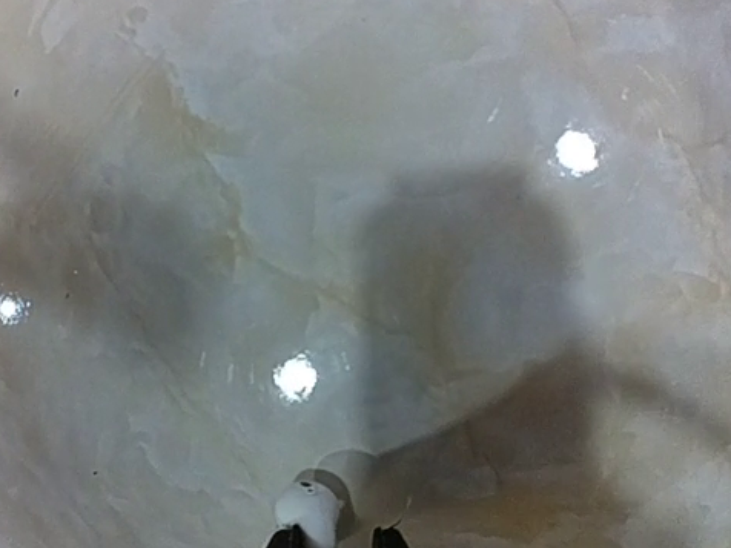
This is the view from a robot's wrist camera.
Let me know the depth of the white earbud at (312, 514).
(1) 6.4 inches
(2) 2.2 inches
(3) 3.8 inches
(3) 3.8 inches
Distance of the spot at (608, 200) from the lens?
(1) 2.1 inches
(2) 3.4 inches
(2) 3.4 inches
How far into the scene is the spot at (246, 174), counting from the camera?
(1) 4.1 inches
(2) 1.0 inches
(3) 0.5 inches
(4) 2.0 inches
(1) 4.1 inches
